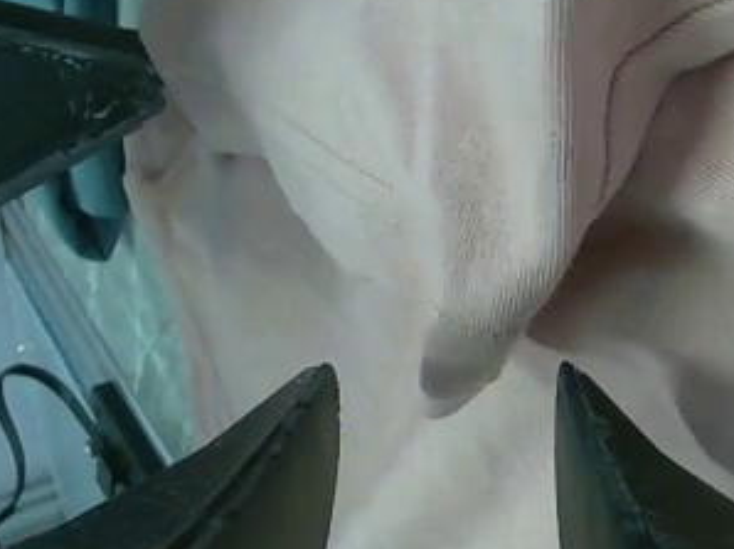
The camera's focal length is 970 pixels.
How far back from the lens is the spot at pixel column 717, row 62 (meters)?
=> Close to 0.123 m.
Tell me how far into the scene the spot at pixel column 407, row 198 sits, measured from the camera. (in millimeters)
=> I'd estimate 166 mm.
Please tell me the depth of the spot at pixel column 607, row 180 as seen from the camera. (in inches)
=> Depth: 5.2 in.
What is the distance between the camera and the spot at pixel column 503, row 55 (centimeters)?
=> Estimated at 13.0 cm.
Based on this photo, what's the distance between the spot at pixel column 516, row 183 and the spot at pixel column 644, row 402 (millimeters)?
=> Around 48 mm, point to point.
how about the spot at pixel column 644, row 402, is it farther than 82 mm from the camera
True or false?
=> true
